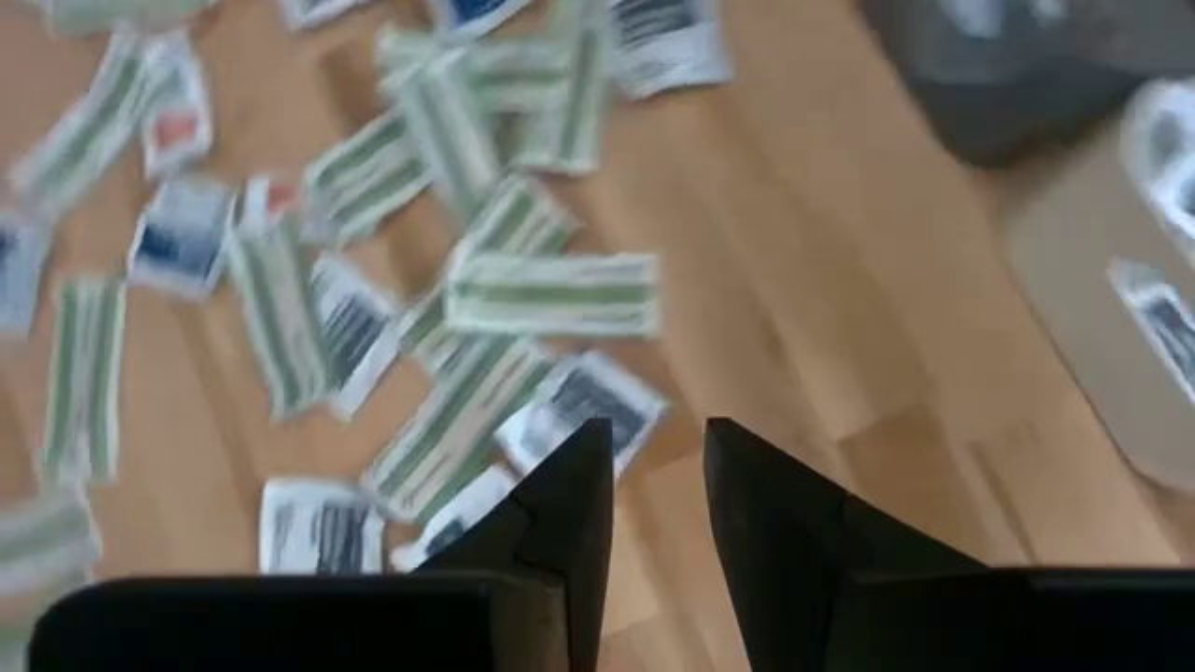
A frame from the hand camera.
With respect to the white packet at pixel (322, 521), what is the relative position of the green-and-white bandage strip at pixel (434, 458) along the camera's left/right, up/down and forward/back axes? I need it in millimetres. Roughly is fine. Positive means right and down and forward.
(46, -26, -1)
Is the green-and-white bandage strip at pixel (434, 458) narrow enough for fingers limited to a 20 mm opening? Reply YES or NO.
NO
